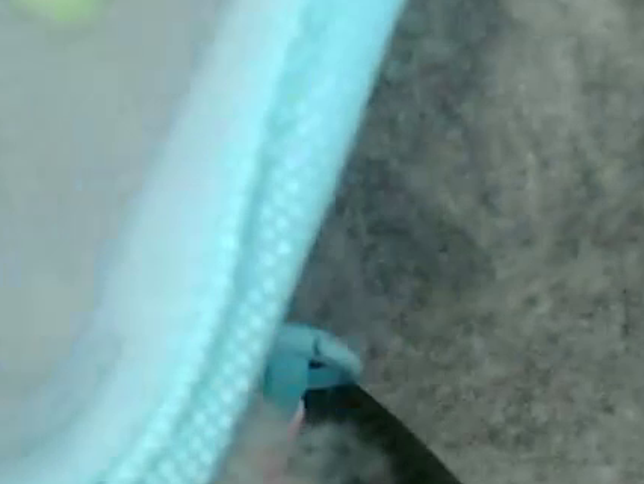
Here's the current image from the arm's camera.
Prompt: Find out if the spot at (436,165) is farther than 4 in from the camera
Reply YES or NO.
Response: YES.

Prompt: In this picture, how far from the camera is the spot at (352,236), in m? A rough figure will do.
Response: 0.12 m.

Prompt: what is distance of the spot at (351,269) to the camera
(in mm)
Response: 123 mm.

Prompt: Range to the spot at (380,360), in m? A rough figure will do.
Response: 0.13 m.

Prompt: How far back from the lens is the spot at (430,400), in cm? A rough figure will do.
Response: 13 cm.

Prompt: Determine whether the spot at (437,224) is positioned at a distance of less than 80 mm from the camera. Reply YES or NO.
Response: NO.

